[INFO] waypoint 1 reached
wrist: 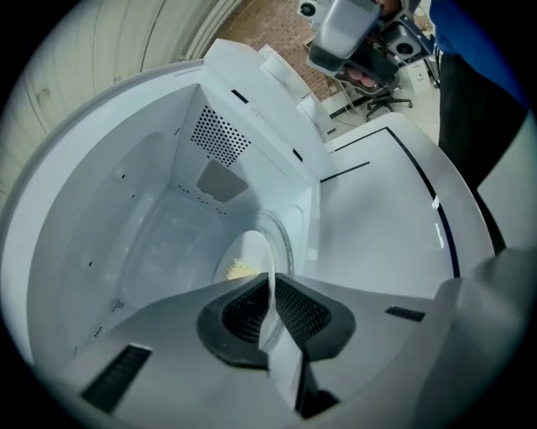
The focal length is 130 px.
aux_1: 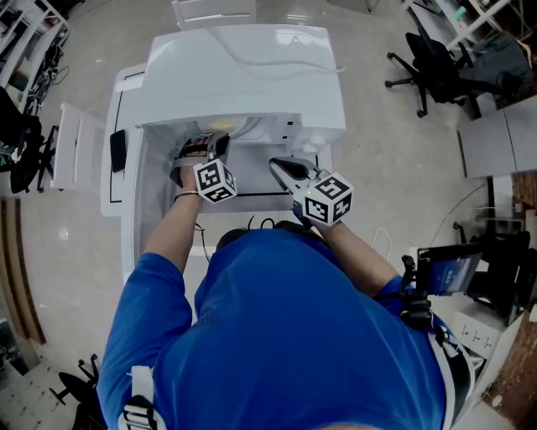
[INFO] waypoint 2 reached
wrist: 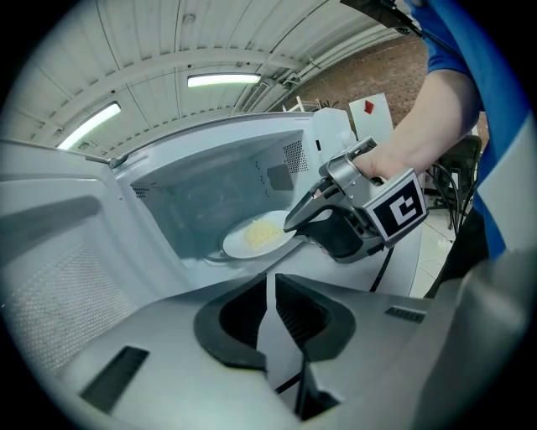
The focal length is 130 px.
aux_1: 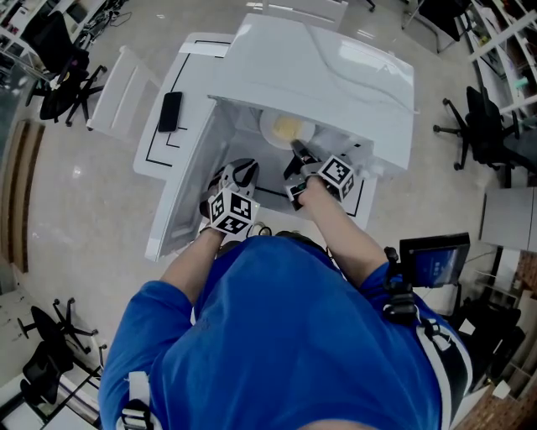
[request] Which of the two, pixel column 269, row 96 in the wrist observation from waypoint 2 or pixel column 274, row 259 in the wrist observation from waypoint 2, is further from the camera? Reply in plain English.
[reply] Pixel column 269, row 96 in the wrist observation from waypoint 2 is farther.
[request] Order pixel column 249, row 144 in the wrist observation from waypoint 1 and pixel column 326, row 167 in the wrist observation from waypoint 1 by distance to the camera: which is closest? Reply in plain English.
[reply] I'd say pixel column 249, row 144 in the wrist observation from waypoint 1.
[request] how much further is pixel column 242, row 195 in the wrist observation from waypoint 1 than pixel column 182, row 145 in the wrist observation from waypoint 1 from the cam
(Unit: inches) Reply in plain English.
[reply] Pixel column 242, row 195 in the wrist observation from waypoint 1 sits 3.2 in further back.
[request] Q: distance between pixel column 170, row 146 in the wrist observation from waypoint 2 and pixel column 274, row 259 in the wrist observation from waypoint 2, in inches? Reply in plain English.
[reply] 8.7 in
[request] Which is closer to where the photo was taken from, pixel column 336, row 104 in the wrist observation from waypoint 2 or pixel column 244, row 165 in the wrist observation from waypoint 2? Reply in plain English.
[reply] It looks like pixel column 244, row 165 in the wrist observation from waypoint 2 is nearer.
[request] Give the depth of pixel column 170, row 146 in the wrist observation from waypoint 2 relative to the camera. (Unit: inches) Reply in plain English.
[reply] 4.4 in or so.
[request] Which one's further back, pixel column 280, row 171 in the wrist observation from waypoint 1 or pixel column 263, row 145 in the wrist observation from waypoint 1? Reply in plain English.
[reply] Pixel column 280, row 171 in the wrist observation from waypoint 1 sits farther back.
